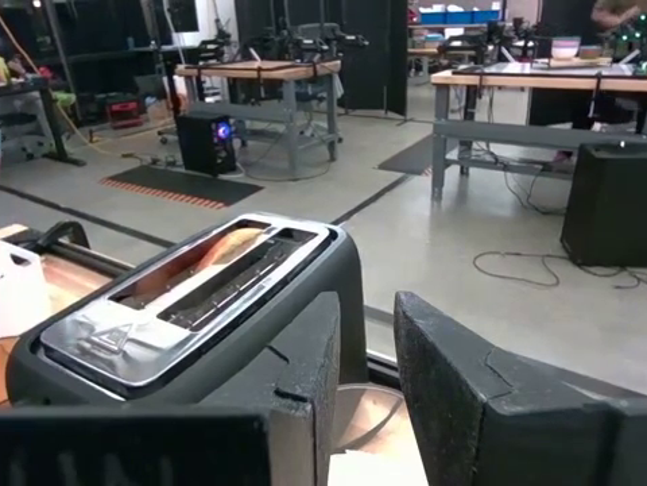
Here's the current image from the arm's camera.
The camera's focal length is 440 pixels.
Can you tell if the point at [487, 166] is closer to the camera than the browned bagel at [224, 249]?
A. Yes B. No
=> B. No
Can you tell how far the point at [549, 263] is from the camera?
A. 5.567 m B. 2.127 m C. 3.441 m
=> B. 2.127 m
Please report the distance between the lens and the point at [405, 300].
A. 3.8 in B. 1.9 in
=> A. 3.8 in
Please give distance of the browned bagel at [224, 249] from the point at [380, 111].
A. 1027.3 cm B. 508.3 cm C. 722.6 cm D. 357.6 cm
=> B. 508.3 cm
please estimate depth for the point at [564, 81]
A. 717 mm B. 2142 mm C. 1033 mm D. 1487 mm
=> B. 2142 mm
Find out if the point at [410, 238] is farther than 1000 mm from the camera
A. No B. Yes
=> B. Yes
